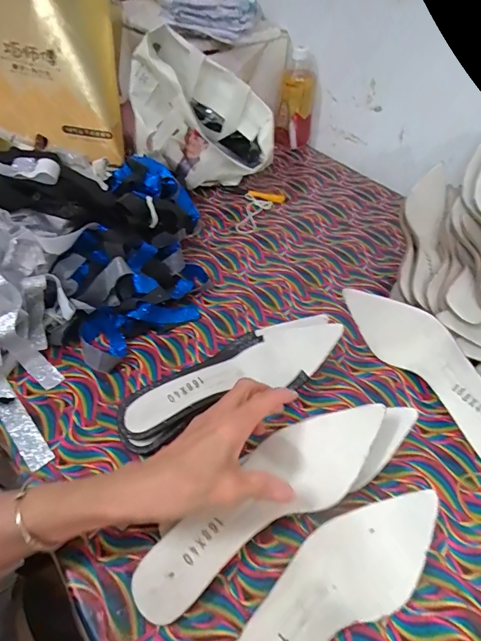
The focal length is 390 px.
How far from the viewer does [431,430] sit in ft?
1.422

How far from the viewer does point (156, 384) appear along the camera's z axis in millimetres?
435

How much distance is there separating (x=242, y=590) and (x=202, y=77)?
2.509 ft

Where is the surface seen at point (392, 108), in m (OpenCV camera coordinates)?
(0.290, -0.405, 0.753)

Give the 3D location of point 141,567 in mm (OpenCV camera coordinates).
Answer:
(-84, 208, 333)

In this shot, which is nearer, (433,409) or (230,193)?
(433,409)

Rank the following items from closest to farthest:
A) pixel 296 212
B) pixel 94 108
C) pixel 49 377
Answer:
pixel 49 377
pixel 296 212
pixel 94 108

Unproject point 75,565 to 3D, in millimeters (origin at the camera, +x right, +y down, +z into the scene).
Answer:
(-143, 212, 342)

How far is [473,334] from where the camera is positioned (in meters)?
0.476

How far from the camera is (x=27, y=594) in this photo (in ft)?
1.315

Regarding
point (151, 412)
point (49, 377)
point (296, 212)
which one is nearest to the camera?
point (151, 412)

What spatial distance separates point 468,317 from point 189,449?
370 millimetres

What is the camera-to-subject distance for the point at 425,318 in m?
0.464

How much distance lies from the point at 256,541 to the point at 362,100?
806mm

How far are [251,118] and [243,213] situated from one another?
0.190 meters

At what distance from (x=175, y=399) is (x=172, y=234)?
26.8 cm

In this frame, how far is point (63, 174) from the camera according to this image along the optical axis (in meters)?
0.511

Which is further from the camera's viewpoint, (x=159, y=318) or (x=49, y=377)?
(x=159, y=318)

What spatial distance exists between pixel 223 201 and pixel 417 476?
22.01 inches

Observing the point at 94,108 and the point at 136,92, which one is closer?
the point at 136,92

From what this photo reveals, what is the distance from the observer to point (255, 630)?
300mm

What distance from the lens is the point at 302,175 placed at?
0.840 meters

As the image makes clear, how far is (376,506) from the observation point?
0.350m
